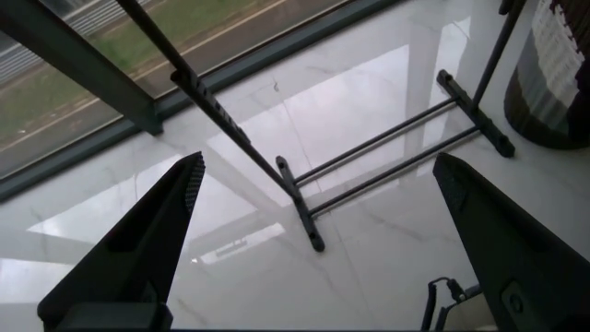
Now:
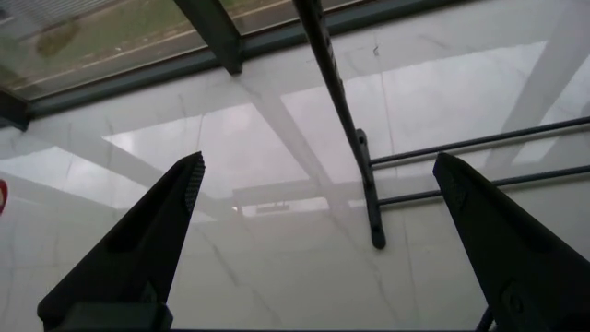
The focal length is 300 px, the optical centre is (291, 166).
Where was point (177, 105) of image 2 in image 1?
[107, 176]
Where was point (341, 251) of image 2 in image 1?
[293, 263]
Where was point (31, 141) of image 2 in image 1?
out of view
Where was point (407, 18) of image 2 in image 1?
[293, 54]
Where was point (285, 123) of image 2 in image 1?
[215, 167]
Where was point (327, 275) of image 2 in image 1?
[287, 287]
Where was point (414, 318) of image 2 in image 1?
[363, 297]
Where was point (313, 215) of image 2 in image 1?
[262, 240]
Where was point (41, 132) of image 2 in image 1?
out of view
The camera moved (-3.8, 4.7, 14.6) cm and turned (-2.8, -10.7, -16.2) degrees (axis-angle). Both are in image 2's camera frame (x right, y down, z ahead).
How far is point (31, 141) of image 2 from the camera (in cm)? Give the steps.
In image 1: out of view, so can't triangulate
Depth ≈ 148.8 cm
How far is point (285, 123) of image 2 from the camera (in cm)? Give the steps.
In image 1: (215, 167)
Lens distortion: small
With the camera's turn undone = (215, 167) rotated by (2.8, 10.7, 16.2) degrees = (276, 140)
Shift in y = 140 - 123 = 17 px
Pixels from centre = 140 - 166 = -26 px
Depth = (focal length * move down - pixels from centre * move ahead) / shift = (300 * 4.7 - (-26) * 14.6) / 17 = (1410 - (-379.6)) / 17 = 1789.6 / 17 = 105.3 cm
